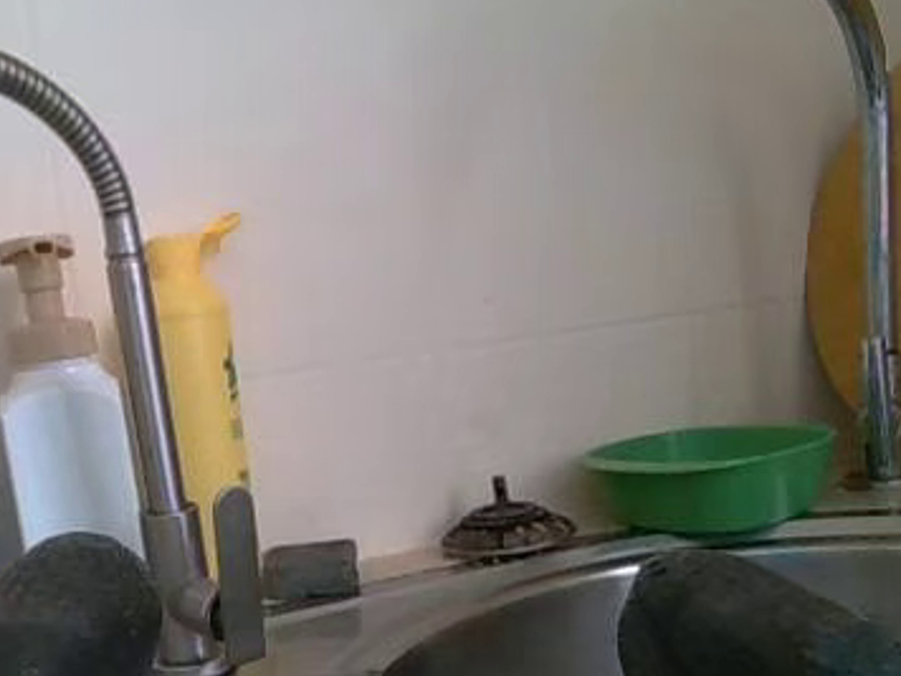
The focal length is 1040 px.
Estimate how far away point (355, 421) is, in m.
0.59
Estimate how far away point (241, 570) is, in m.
0.41
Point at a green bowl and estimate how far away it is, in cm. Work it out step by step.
Pixel: (730, 477)
Endpoints: (601, 479), (826, 479)
Size in the image = 826 - 601 = 225 px
Actual size ~ 12.1 cm
Depth = focal length * actual size / size in the image = 1040 * 12.1 / 225 = 55.9 cm
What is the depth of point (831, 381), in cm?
68.6
